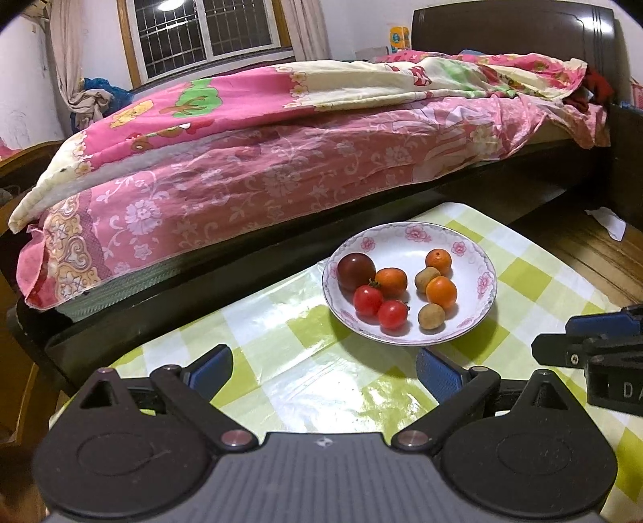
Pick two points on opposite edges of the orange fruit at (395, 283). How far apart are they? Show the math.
Real span ≈ 3.3 cm
Edge pixels: (376, 283), (407, 283)
Span in pixels = 407 - 376 = 31 px
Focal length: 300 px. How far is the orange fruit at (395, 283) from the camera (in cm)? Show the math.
Distance from the camera = focal length * real span / span in pixels = 300 * 3.3 / 31 = 31.9 cm
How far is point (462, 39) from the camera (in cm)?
132.4
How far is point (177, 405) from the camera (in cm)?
6.9
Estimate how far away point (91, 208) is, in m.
0.264
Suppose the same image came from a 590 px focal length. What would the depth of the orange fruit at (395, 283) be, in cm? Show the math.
Distance from the camera = focal length * real span / span in pixels = 590 * 3.3 / 31 = 62.8 cm
